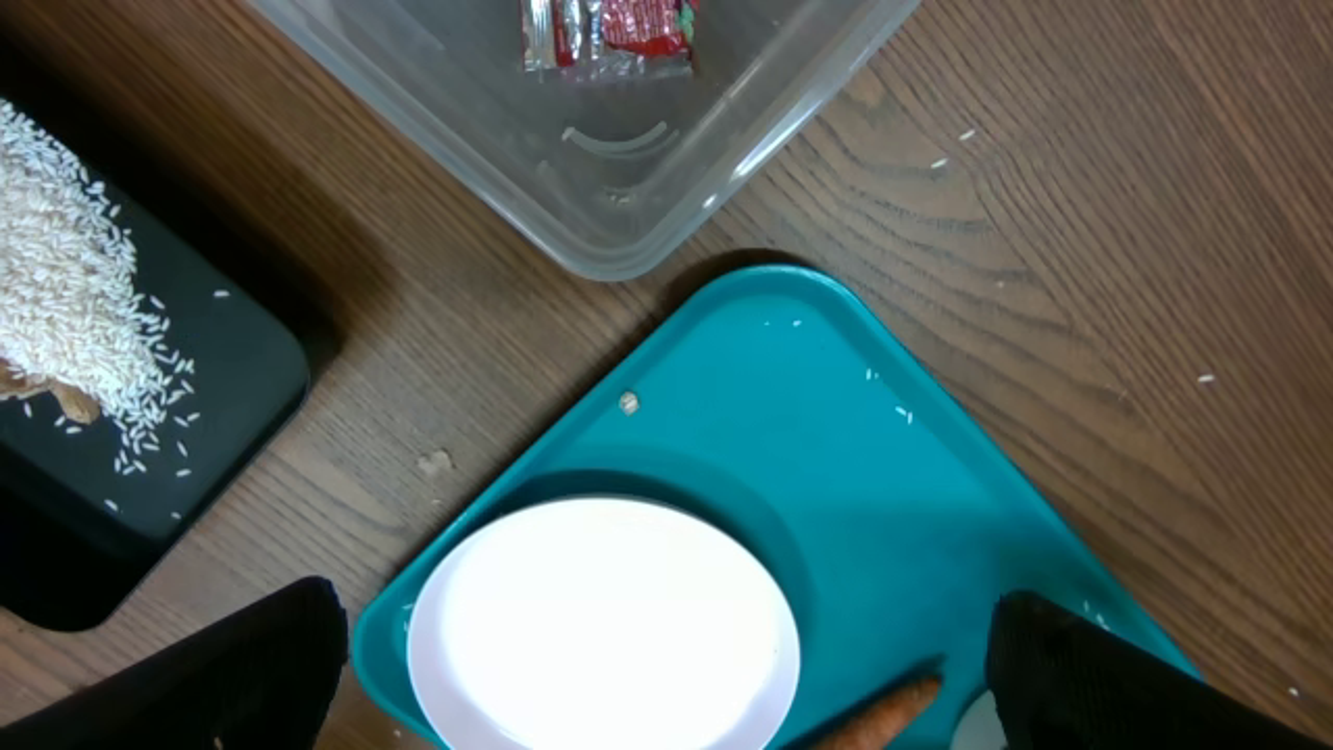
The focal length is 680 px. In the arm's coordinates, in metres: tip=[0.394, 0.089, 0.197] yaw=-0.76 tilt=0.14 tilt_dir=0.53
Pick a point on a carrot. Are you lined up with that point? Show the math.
Carrot: at (890, 717)
Where the gripper would land: (647, 307)
Gap right in the picture ≈ 0.123 m
Gap up in the picture ≈ -0.208 m
Picture right, in the arm's axes = (cos(yaw), sin(yaw)) = (cos(-0.76), sin(-0.76)) = (0.725, -0.689)
Picture up, in the arm's axes = (-sin(yaw), cos(yaw)) = (0.689, 0.725)
Move = gap right × picture right + gap up × picture up = 0.123 × (0.725, -0.689) + (-0.208) × (0.689, 0.725) = (-0.054, -0.236) m
New position = tip + move = (0.394, 0.089) + (-0.054, -0.236) = (0.340, -0.147) m
Distance to move = √((-0.054)² + (-0.236)²) = 0.242 m
Lined up (within 0.02 m)? 0.242 ≥ 0.02, so no
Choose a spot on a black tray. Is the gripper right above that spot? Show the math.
Black tray: at (80, 548)
Where the gripper would land: (647, 307)
Gap right in the picture ≈ -0.267 m
Gap up in the picture ≈ -0.117 m
Picture right, in the arm's axes = (cos(yaw), sin(yaw)) = (cos(-0.76), sin(-0.76)) = (0.725, -0.689)
Picture up, in the arm's axes = (-sin(yaw), cos(yaw)) = (0.689, 0.725)
Move = gap right × picture right + gap up × picture up = -0.267 × (0.725, -0.689) + (-0.117) × (0.689, 0.725) = (-0.274, 0.099) m
New position = tip + move = (0.394, 0.089) + (-0.274, 0.099) = (0.120, 0.188) m
Distance to move = √((-0.274)² + 0.099²) = 0.291 m
Lined up (within 0.02 m)? 0.291 ≥ 0.02, so no
